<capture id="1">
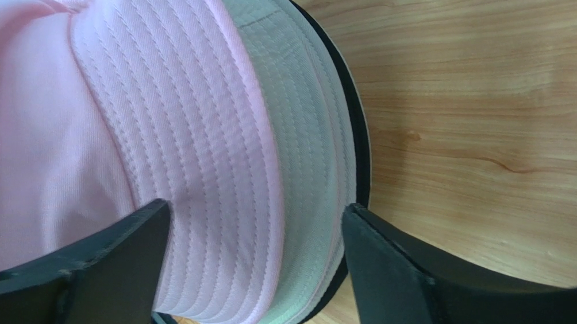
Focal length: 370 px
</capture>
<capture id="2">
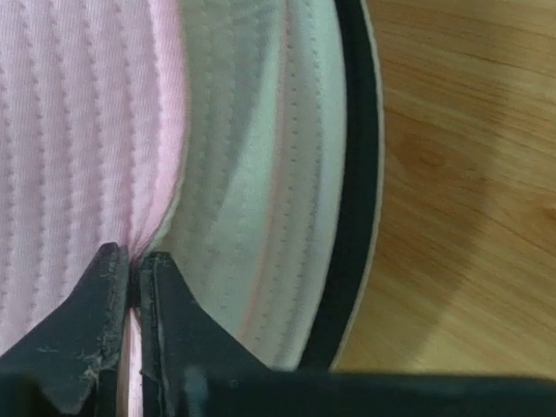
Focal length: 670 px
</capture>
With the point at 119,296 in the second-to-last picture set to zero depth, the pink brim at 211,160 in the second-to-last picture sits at 54 mm.
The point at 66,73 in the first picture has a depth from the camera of 141 mm.
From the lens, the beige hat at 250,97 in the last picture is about 145 mm away.
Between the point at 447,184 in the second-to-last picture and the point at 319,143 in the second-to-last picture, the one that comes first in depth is the point at 319,143 in the second-to-last picture.
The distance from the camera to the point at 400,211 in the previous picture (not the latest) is 249 mm.
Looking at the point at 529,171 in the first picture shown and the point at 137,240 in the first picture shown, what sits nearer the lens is the point at 137,240 in the first picture shown.
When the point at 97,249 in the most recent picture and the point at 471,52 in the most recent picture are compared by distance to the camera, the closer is the point at 97,249 in the most recent picture.
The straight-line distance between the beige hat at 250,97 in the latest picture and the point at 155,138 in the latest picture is 26 mm.
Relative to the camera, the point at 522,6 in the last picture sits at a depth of 223 mm.
